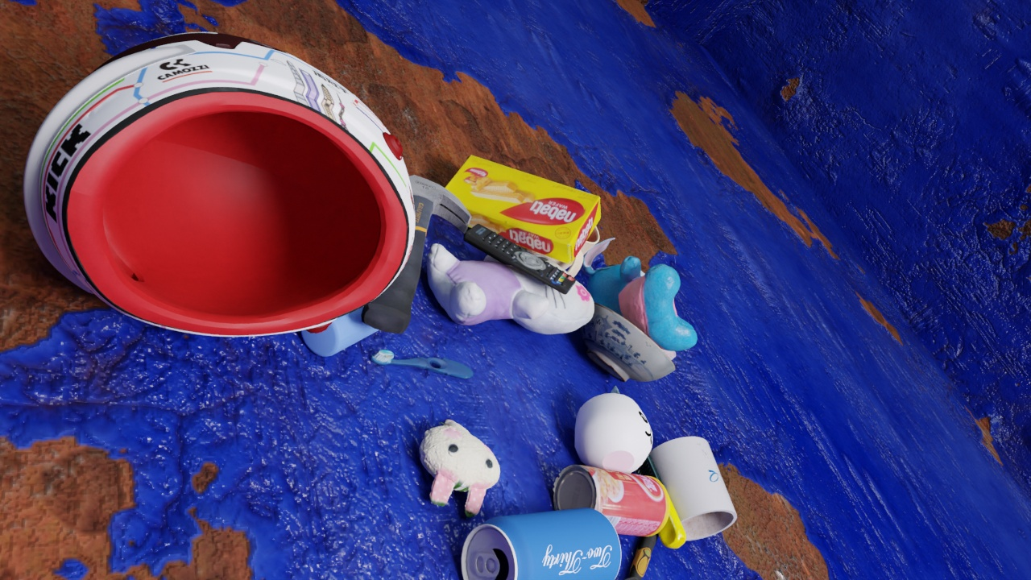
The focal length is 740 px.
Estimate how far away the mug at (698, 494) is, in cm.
91.9
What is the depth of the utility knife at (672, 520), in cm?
91.2
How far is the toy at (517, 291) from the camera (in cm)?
91.0
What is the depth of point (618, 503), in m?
0.77
